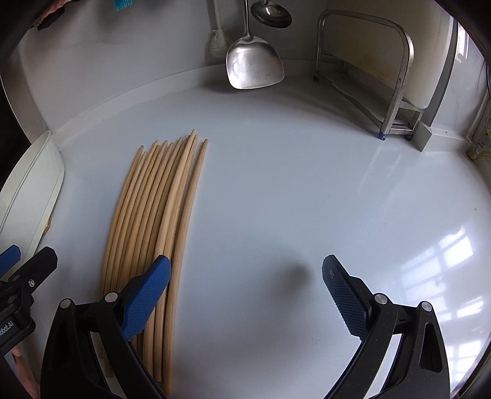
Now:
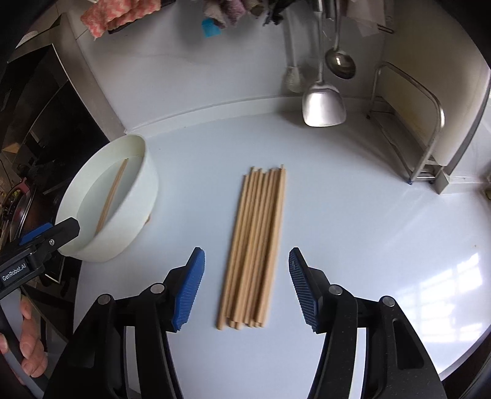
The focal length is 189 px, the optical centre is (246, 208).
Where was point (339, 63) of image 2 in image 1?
[269, 13]
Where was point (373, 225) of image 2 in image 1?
[342, 194]
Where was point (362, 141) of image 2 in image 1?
[309, 99]
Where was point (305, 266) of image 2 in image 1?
on the gripper
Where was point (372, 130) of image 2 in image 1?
[322, 90]
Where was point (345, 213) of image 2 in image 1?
[291, 180]
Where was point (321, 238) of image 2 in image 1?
[250, 224]
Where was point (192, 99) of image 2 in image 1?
[110, 86]
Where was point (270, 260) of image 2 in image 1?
hidden
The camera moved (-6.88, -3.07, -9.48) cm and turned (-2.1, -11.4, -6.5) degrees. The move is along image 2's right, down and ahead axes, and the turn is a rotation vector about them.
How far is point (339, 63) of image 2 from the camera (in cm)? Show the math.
Same point in image 1: (269, 13)
Lens distortion: too large to triangulate
Estimated depth ≈ 23.9 cm
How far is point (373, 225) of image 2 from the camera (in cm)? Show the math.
Same point in image 1: (342, 194)
Lens distortion: too large to triangulate
Estimated depth ≈ 22.7 cm
